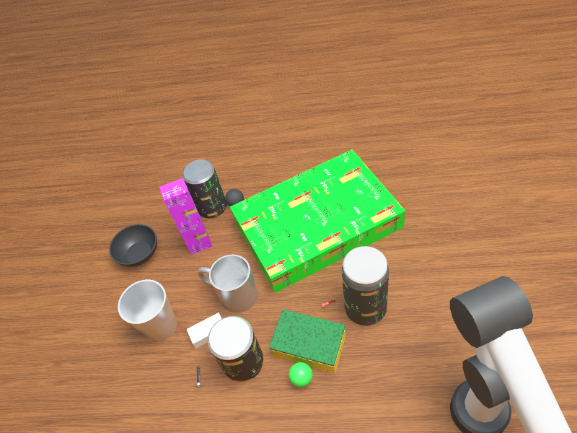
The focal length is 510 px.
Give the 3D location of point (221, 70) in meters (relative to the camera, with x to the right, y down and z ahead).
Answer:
(-0.187, -0.405, 1.407)

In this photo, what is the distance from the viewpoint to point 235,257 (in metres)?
0.930

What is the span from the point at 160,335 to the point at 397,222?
49.4 cm

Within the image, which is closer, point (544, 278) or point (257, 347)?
point (257, 347)

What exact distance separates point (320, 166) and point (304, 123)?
0.677 ft

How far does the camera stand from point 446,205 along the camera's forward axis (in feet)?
3.405

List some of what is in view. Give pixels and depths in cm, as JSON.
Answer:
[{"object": "ball", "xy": [300, 374], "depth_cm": 82.6}, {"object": "jar", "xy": [365, 285], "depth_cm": 78.8}, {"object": "mug", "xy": [231, 278], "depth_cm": 98.4}]

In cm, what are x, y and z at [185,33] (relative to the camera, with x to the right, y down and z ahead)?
(-31.2, -55.5, 154.0)

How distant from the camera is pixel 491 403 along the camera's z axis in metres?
0.630

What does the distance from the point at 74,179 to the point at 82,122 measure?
207mm

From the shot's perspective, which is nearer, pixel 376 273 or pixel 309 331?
pixel 376 273

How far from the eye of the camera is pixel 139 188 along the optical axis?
1175 millimetres

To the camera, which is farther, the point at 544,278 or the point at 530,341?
the point at 544,278

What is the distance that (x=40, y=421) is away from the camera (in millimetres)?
874

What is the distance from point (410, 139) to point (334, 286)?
41.4cm

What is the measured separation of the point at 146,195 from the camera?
3.802 feet

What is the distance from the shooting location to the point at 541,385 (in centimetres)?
60.8

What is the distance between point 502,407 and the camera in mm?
705
